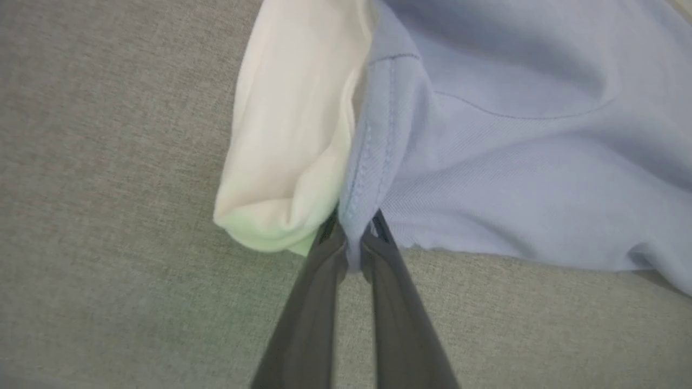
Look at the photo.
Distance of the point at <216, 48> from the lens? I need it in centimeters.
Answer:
Approx. 11.2 centimetres.
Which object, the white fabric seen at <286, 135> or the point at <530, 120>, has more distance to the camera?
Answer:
The point at <530, 120>.
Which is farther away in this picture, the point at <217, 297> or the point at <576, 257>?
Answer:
The point at <576, 257>.
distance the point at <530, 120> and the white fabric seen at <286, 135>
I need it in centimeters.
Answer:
Approx. 12.2 centimetres.
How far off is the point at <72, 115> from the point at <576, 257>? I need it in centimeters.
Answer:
Approx. 26.0 centimetres.
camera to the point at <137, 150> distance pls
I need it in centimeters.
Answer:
Approx. 10.3 centimetres.
